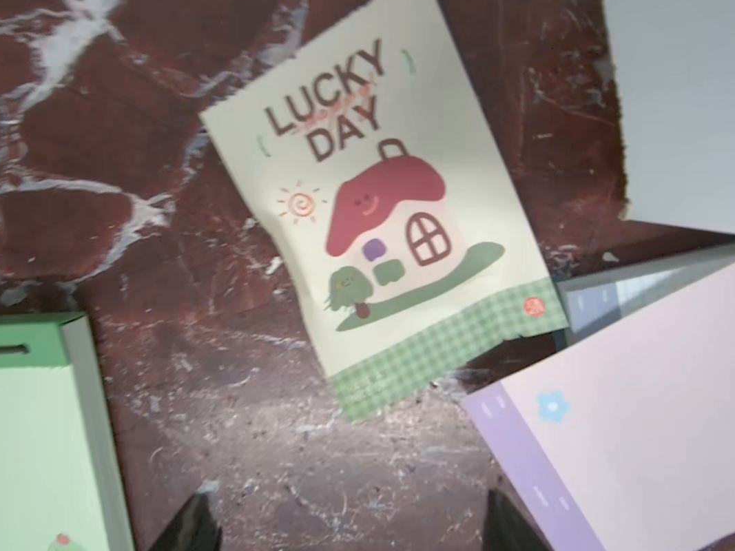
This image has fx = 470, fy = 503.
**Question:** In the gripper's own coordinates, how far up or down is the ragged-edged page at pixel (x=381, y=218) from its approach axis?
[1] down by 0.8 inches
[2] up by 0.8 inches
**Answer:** 2

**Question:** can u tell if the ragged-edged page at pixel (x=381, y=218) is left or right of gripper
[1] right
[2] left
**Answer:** 1

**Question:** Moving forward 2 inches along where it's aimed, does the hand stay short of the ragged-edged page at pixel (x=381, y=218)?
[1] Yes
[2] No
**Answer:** 1

